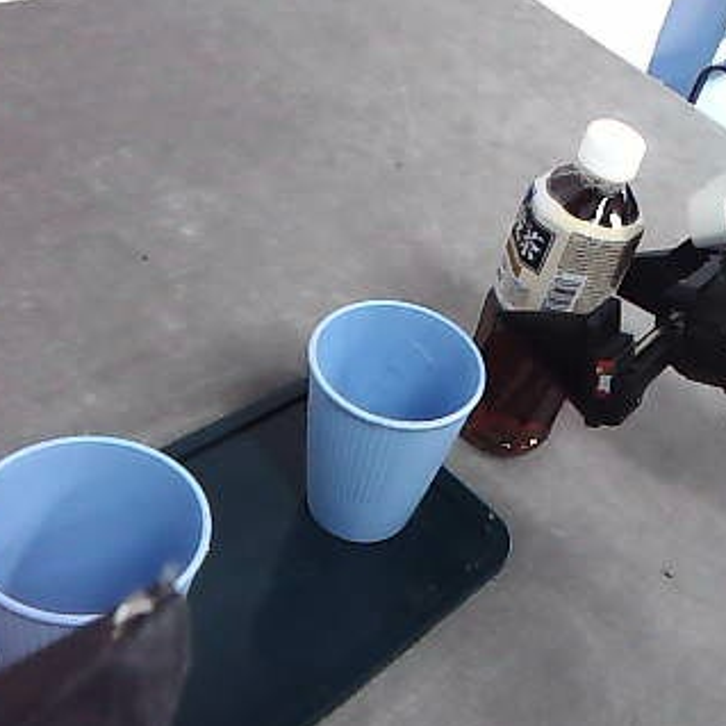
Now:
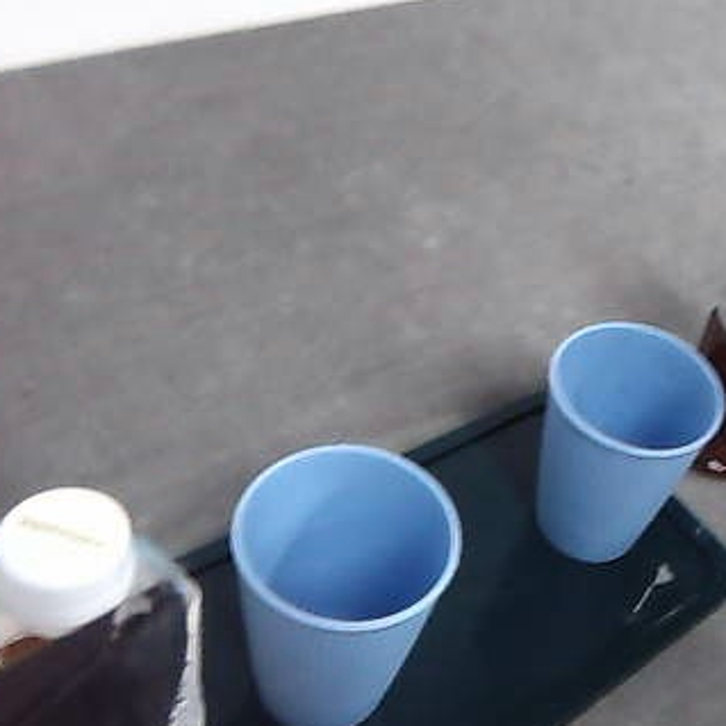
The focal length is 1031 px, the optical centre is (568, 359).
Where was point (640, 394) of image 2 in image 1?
[406, 370]
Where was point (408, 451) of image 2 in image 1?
[167, 444]
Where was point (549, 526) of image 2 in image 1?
[319, 511]
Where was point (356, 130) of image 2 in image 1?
[102, 115]
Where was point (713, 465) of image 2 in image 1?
[486, 439]
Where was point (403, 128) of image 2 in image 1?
[155, 113]
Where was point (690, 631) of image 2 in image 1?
[466, 600]
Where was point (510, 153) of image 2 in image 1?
[273, 138]
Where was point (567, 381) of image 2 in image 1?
[329, 360]
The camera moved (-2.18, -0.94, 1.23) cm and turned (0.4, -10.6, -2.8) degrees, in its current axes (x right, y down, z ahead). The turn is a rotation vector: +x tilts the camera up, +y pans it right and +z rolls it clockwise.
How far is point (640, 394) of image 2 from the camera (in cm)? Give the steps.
Same point in image 1: (406, 370)
Lens distortion: small
With the camera's turn undone = (406, 370) rotated by (-0.4, 10.6, 2.8) degrees = (597, 374)
Disparity in x = 597 - 640 = -43 px
Pixels from centre = 597 - 568 = 29 px
Depth = (focal length * move right - pixels from centre * move ahead) / disparity = (1031 * (-2.18) - 29 * 1.23) / (-43) = (-2247.58 - 35.67) / (-43) = -2283.25 / (-43) = 53.1 cm
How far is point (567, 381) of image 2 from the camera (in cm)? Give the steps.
Same point in image 1: (329, 360)
Lens distortion: small
With the camera's turn undone = (329, 360) rotated by (-0.4, 10.6, 2.8) degrees = (524, 360)
Disparity in x = 524 - 567 = -43 px
Pixels from centre = 524 - 568 = -44 px
Depth = (focal length * move right - pixels from centre * move ahead) / disparity = (1031 * (-2.18) - (-44) * 1.23) / (-43) = (-2247.58 - (-54.12)) / (-43) = -2193.46 / (-43) = 51.0 cm
